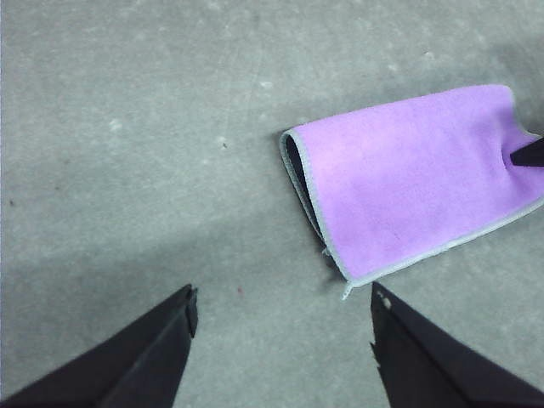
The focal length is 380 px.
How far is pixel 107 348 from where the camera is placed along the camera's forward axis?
0.281 feet

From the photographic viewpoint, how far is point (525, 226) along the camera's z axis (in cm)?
35.1

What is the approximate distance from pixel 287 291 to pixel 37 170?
0.193m

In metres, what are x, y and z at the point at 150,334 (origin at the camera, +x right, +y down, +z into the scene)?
(-0.031, 0.031, 0.092)

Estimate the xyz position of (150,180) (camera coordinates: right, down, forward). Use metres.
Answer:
(-0.097, -0.017, 0.283)

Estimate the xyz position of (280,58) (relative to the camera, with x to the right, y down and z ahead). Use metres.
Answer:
(-0.003, -0.130, 0.347)

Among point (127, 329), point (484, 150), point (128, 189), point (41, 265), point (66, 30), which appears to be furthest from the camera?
point (484, 150)

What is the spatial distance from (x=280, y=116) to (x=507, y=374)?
0.907 feet

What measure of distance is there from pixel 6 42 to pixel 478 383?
366 millimetres

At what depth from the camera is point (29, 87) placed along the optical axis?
0.285m

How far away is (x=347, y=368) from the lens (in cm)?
27.1

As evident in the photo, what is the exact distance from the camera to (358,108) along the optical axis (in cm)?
35.0

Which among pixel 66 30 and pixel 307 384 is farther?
pixel 66 30

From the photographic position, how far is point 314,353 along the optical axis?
0.270 m

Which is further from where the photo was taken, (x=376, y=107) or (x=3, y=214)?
(x=376, y=107)

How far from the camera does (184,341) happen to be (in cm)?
11.0

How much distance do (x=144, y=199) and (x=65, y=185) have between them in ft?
0.170

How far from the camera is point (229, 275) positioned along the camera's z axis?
27.3 centimetres

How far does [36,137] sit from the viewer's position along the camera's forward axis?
0.274 meters

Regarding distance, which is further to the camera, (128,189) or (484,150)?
(484,150)

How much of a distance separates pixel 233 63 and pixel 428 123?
0.178m

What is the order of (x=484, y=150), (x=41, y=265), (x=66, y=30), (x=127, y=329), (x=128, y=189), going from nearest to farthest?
(x=127, y=329)
(x=41, y=265)
(x=128, y=189)
(x=66, y=30)
(x=484, y=150)

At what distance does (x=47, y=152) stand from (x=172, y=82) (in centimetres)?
10.7
